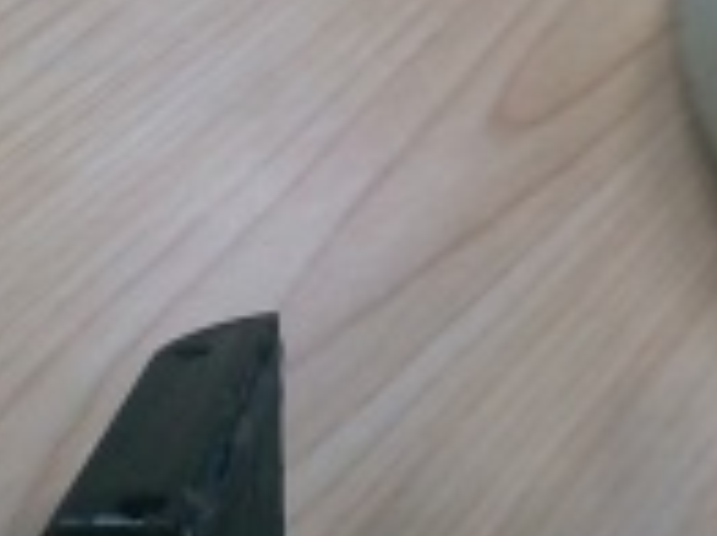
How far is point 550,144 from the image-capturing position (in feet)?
0.511

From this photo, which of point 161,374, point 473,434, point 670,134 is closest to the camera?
point 161,374

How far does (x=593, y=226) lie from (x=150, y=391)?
77 millimetres

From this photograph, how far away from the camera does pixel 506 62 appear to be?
0.163 metres

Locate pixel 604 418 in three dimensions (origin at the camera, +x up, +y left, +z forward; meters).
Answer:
(-0.017, -0.028, 0.133)

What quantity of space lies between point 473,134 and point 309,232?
0.027 metres

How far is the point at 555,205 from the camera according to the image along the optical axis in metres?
0.150

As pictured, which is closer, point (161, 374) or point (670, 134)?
point (161, 374)

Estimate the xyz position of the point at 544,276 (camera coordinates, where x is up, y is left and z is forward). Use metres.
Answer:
(-0.001, -0.023, 0.143)

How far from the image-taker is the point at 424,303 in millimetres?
139

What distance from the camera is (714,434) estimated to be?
133mm

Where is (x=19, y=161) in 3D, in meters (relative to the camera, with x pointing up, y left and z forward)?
(0.012, 0.040, 0.145)

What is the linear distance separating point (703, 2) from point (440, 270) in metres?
0.054

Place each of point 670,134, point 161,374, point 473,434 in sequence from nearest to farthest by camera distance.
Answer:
point 161,374, point 473,434, point 670,134

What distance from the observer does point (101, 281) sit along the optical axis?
0.448ft

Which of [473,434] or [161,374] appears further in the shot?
[473,434]

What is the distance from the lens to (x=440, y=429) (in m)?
0.130

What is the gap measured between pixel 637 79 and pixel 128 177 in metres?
0.070

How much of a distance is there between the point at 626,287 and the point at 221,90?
5.7 centimetres

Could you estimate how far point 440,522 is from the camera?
4.86 inches

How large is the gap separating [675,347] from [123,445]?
81 millimetres

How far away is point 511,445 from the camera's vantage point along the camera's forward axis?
0.129 m
